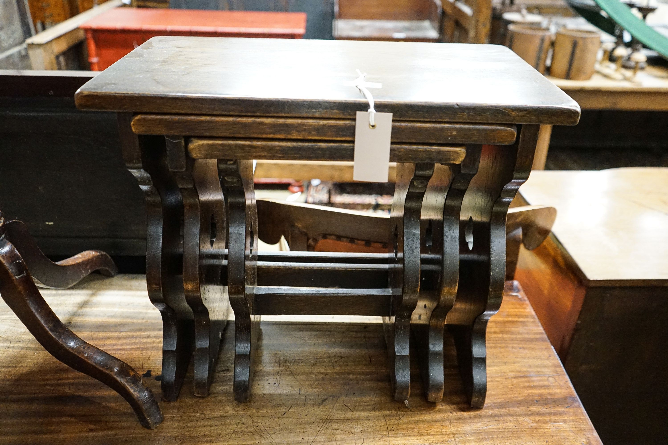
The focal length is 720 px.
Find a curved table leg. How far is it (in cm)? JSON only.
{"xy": [485, 255], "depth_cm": 89.4}
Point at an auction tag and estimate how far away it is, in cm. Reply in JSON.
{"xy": [372, 147], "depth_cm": 75.6}
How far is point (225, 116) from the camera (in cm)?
75.2
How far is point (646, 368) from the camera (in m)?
1.141
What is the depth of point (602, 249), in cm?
115.4
